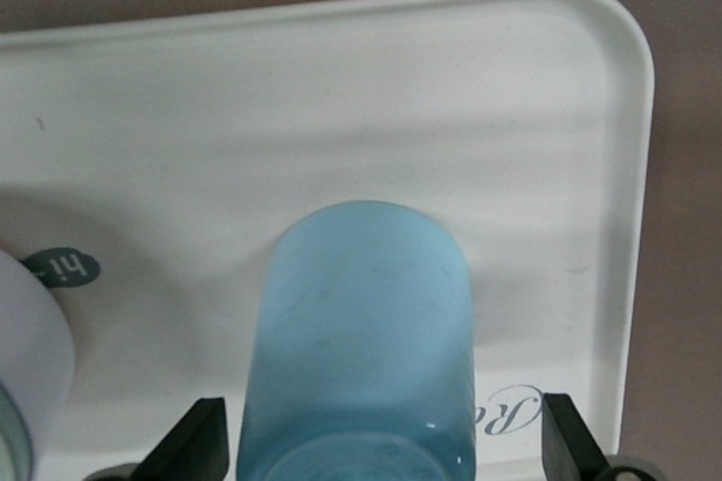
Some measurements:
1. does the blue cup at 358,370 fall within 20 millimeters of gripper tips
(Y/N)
N
